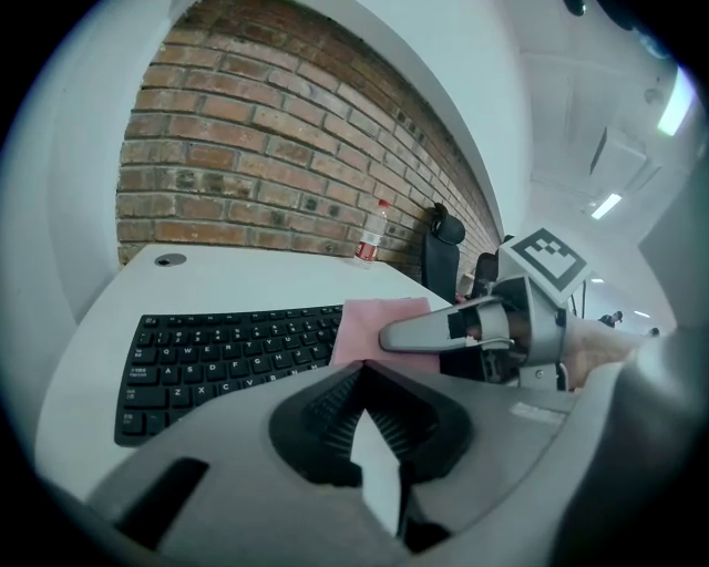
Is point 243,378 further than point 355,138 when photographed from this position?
No

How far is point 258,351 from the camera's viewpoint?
135 millimetres

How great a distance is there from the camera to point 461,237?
2.774 ft

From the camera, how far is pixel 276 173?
352 millimetres

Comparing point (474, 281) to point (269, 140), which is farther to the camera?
point (474, 281)

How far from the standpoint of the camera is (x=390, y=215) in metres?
0.649

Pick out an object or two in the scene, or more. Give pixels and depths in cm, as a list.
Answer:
- cloth [370,327]: 16.1 cm
- keyboard [222,354]: 11.6 cm

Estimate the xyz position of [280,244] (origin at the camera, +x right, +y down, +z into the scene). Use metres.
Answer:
(-0.223, -0.106, 0.450)

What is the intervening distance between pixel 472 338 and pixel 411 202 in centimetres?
71.8

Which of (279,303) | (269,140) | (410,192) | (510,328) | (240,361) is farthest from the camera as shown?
(410,192)

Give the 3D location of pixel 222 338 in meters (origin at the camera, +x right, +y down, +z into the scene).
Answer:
(-0.129, 0.054, 0.128)

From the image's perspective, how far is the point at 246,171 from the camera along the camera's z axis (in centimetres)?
30.9

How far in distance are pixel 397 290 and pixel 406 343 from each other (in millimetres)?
355

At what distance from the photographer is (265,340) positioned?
14.9 cm

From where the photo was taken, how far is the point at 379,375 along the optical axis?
91 mm

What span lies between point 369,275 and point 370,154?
0.399 metres

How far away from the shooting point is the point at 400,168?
56.4 cm

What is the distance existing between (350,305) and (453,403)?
13.3 centimetres
